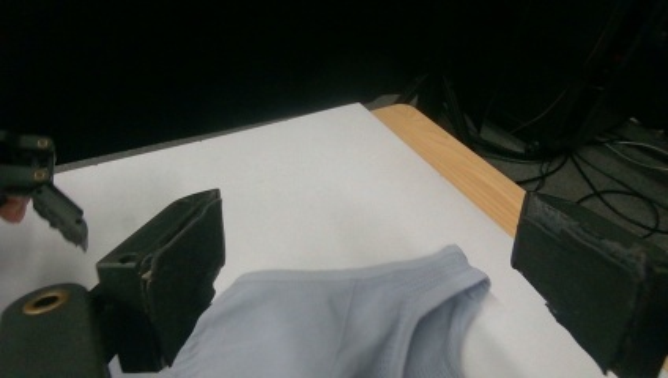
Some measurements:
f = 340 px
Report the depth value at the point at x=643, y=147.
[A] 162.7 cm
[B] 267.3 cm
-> A
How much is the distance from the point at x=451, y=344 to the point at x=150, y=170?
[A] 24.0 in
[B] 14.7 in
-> B
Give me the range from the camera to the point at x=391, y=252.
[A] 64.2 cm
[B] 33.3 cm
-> B
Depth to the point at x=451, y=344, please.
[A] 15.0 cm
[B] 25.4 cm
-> B
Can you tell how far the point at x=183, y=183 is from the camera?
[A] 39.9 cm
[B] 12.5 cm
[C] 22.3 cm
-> A
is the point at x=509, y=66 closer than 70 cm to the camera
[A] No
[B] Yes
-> A
